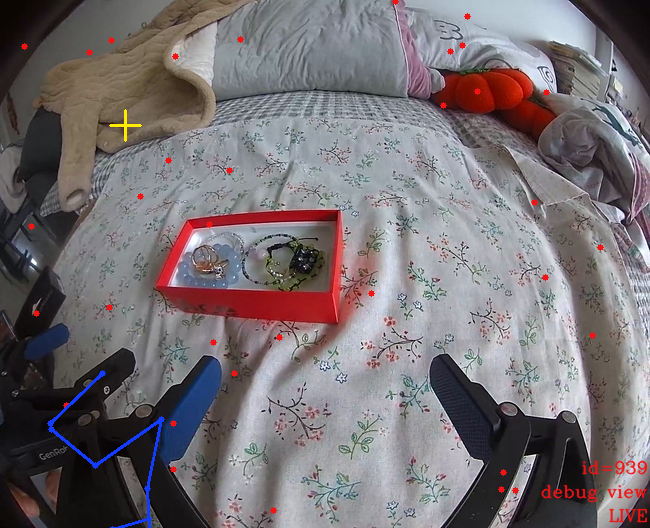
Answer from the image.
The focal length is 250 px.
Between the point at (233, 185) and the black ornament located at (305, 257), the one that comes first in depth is the black ornament located at (305, 257).
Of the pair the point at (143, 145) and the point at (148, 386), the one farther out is the point at (143, 145).
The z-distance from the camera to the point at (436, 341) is 22.2cm.
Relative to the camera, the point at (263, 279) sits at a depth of 21.9cm.
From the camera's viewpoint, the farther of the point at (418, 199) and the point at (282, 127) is the point at (282, 127).
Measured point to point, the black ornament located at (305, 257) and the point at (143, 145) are 64.0cm apart.
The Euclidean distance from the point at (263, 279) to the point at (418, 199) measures 24.5cm.
